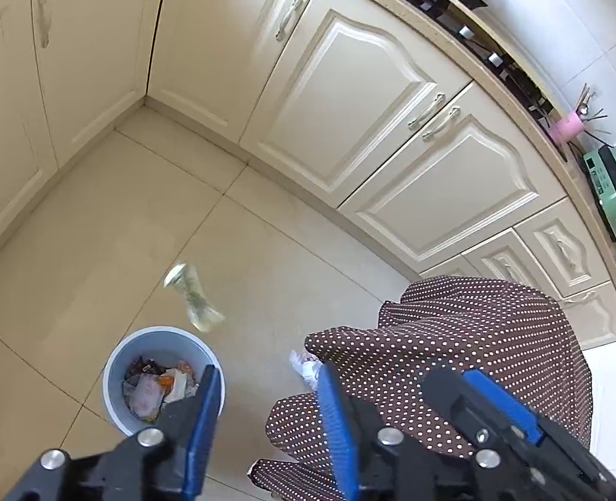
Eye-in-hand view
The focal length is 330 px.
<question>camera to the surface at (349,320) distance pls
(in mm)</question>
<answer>About 1101mm from the camera.</answer>
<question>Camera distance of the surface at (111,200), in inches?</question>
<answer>Close to 35.0in.</answer>
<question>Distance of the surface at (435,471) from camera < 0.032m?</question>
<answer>no</answer>
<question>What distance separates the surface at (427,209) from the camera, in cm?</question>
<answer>The camera is 98.5cm from the surface at (427,209).</answer>
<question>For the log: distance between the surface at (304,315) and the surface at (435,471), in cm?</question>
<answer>Roughly 97.8cm.</answer>
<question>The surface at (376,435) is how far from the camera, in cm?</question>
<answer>It's about 7.7cm away.</answer>
